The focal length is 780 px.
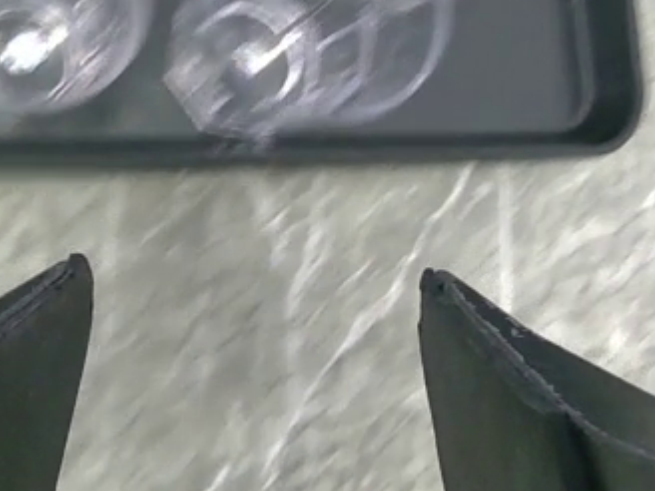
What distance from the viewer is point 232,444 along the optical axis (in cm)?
31.6

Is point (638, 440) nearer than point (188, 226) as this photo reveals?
Yes

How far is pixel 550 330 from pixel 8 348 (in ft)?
1.040

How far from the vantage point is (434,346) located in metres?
0.140

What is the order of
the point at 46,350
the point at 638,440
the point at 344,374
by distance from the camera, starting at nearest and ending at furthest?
the point at 638,440 → the point at 46,350 → the point at 344,374

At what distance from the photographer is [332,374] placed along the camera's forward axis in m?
0.335

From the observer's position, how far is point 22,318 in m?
0.111

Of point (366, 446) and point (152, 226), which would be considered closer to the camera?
point (152, 226)

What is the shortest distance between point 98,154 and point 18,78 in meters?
0.041

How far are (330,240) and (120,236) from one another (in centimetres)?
8.9

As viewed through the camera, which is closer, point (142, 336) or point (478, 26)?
point (142, 336)

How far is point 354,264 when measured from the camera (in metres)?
0.341

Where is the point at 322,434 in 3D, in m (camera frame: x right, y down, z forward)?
(-0.003, 0.078, 0.333)

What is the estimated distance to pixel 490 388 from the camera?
0.102 m

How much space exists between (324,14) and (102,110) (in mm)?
107

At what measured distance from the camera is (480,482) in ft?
0.357

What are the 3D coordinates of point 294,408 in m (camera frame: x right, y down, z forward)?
(-0.014, 0.067, 0.328)

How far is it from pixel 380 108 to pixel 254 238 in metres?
0.083

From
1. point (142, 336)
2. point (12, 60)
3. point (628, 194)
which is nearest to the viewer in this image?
point (12, 60)

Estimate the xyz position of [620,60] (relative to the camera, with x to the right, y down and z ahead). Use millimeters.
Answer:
(145, -92, 389)

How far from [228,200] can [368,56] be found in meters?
0.092

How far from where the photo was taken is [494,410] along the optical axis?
101 mm

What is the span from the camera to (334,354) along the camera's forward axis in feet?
1.103
